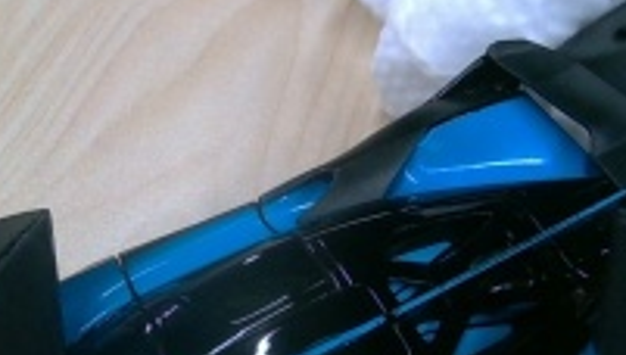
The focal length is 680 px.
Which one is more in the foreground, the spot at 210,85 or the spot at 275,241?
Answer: The spot at 275,241.
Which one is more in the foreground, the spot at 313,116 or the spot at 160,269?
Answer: The spot at 160,269.
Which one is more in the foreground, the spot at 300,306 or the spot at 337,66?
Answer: The spot at 300,306.
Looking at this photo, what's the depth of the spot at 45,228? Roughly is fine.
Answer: Around 9 centimeters.
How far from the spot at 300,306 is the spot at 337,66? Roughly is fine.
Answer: Around 8 centimeters.
